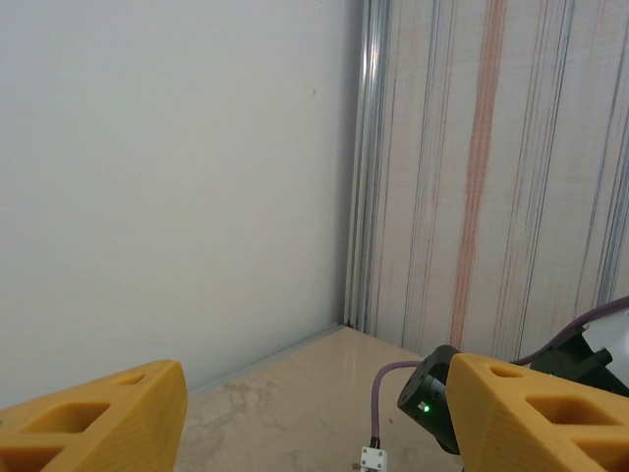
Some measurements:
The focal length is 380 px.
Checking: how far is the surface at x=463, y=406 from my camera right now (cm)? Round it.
9cm

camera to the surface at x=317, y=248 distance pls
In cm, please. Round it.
92cm

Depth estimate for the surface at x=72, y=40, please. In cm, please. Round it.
49cm

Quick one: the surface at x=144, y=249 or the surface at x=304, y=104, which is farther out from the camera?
the surface at x=304, y=104

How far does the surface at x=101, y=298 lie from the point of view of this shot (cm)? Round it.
57cm

